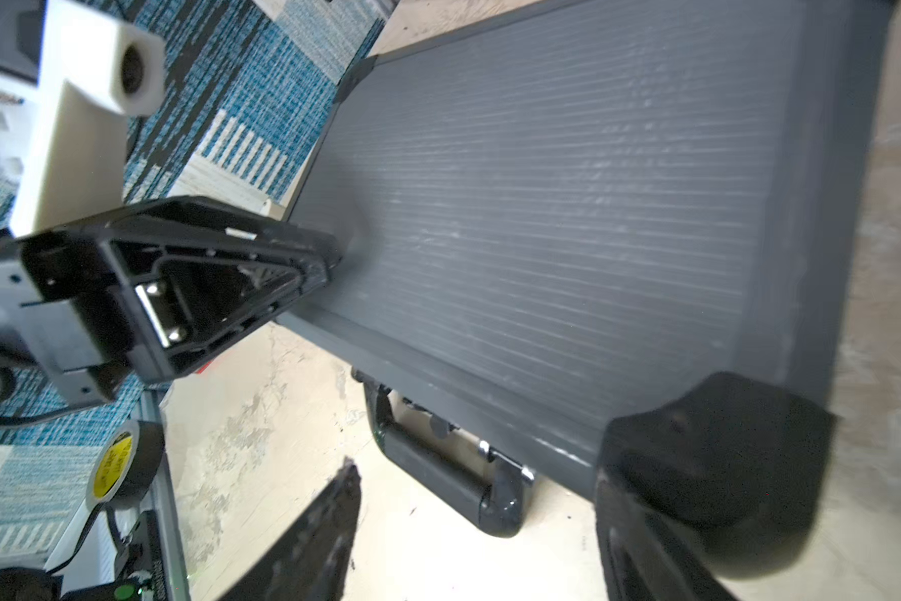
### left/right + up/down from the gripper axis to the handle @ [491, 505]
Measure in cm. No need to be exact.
1 to the right; 9 down

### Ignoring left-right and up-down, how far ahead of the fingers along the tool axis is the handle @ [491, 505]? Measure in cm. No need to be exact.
6

